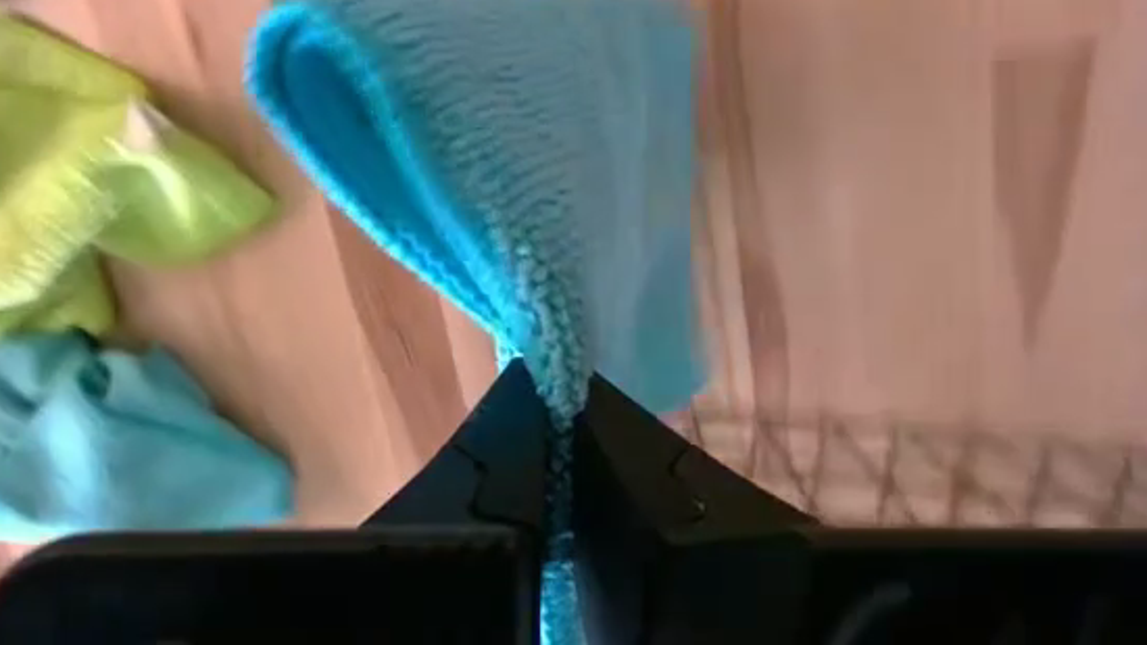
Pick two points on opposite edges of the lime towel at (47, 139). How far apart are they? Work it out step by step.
Actual span ≈ 14.0 cm
Opposite edges: (47, 34), (47, 328)
Span in pixels = 328 - 34 = 294 px
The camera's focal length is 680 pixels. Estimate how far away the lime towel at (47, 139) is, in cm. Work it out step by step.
Depth = focal length * actual span / span in pixels = 680 * 14.0 / 294 = 32.4 cm
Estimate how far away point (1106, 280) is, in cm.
25.3
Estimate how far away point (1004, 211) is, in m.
0.25
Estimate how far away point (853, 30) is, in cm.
24.7
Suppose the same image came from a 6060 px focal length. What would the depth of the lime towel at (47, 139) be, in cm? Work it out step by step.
Depth = focal length * actual span / span in pixels = 6060 * 14.0 / 294 = 288.6 cm
